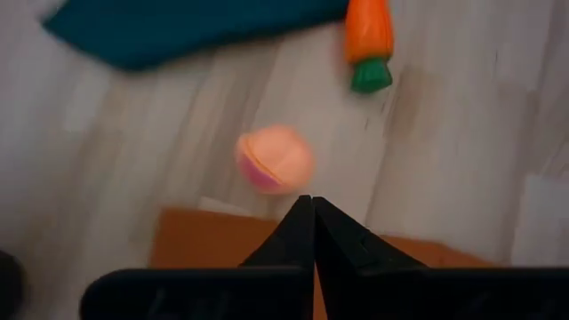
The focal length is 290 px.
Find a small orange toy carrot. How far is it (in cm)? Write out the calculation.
Pixel: (368, 19)
Opposite edges: (346, 46), (392, 46)
Span in pixels = 392 - 346 = 46 px
True span ~ 3.6 cm
Distance = focal length * true span / span in pixels = 290 * 3.6 / 46 = 22.7 cm
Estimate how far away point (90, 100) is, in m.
0.228
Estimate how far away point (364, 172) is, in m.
0.252
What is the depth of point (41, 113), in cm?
22.2
